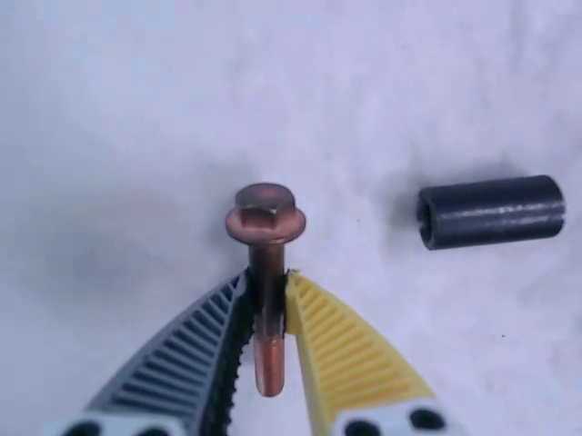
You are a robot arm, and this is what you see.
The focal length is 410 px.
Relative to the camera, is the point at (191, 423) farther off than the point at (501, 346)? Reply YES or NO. NO
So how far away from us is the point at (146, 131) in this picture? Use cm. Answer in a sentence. Relative to the camera, the point at (146, 131) sits at a depth of 11.5 centimeters.
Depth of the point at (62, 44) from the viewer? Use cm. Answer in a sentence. Measured from the camera, the point at (62, 44) is 10.6 centimeters away.
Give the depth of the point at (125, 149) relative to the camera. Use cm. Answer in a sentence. The range from the camera to the point at (125, 149) is 11.7 centimeters.
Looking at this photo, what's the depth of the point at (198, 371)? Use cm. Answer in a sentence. The estimated depth of the point at (198, 371) from the camera is 8.9 centimeters.
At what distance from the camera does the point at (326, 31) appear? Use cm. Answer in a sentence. The camera sees the point at (326, 31) at a depth of 10.7 centimeters.
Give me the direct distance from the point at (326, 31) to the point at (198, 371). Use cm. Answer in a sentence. A string stretched from the point at (326, 31) to the point at (198, 371) would measure 8.8 centimeters.
